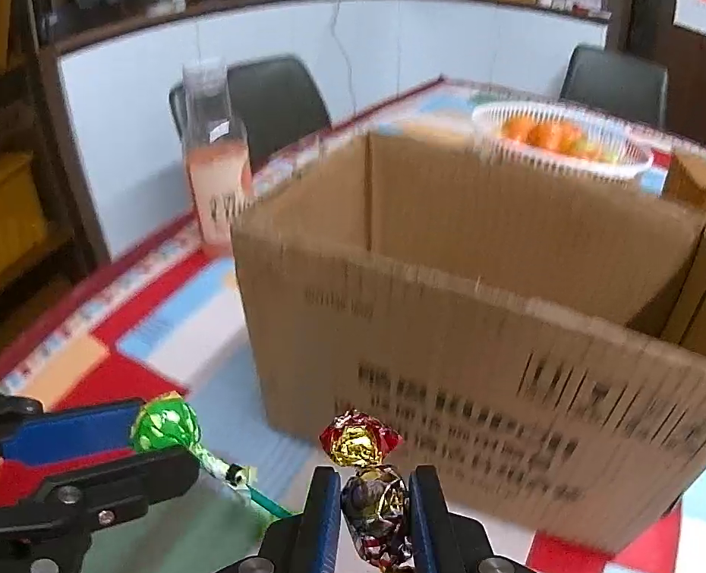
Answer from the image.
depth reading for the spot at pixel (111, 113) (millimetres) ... 890
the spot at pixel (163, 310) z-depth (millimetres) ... 396
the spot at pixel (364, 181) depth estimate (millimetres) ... 314
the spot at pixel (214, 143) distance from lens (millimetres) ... 397
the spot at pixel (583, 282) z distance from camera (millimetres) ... 278
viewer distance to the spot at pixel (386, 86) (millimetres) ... 1941
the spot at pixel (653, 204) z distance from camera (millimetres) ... 230
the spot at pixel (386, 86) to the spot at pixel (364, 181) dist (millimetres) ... 1825
